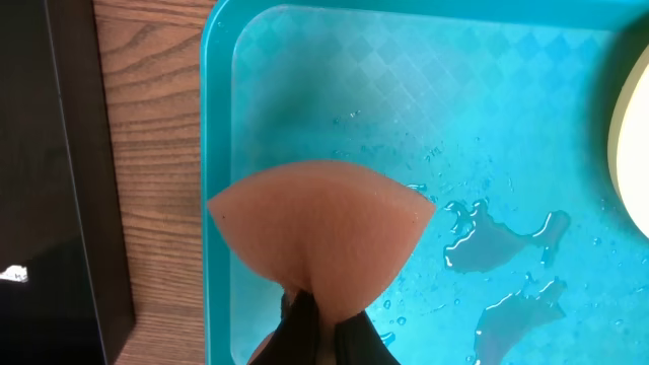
Prompt: From the camera, how far is the spot at pixel column 123, row 128 in inches? Round it. Just the number.
Response: 8

Prompt: At what distance from the camera does the sponge @ column 318, row 229 appear in inches? Round it. Just the number.
Response: 3

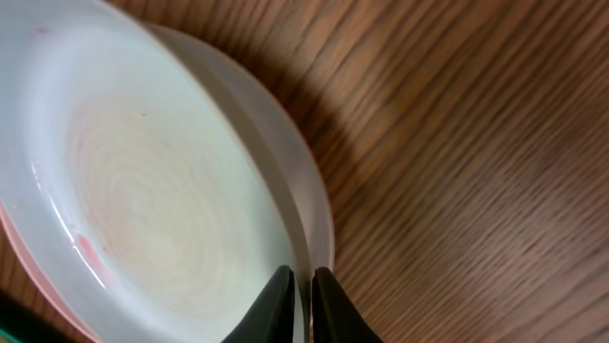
Prompt: From the camera, how far is the spot at pixel column 338, row 299 in inches? Round it. Just the number.
Response: 3

Prompt: At what distance from the camera does the spot at pixel column 480, row 30 appear in inches? Round it. Just the number.
Response: 5

